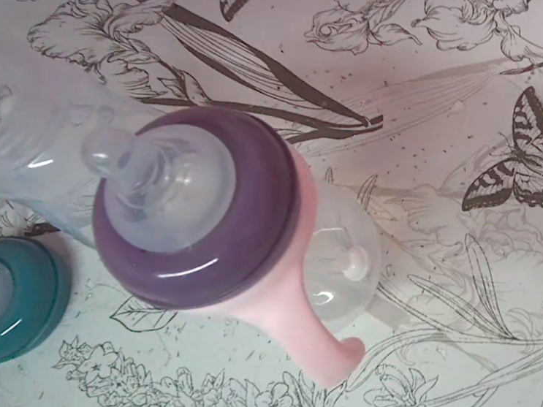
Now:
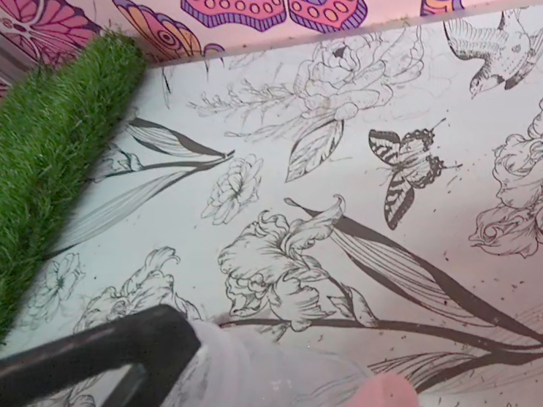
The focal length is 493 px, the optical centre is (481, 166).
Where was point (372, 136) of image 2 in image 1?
out of view
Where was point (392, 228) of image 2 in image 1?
[227, 19]
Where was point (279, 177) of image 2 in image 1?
out of view
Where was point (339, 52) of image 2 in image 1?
out of view
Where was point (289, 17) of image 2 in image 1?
out of view
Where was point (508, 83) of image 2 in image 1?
out of view
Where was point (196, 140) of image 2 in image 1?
out of view
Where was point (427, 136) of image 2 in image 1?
out of view
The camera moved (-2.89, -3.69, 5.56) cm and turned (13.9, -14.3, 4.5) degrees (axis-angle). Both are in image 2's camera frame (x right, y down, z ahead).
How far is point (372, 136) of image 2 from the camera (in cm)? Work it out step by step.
Same point in image 1: out of view, so can't triangulate
Depth by eye: about 41.3 cm
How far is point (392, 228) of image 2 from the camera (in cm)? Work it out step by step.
Same point in image 1: (227, 19)
Lens distortion: small, but non-square pixels can throw off triangulation
Depth by eye: about 35.7 cm
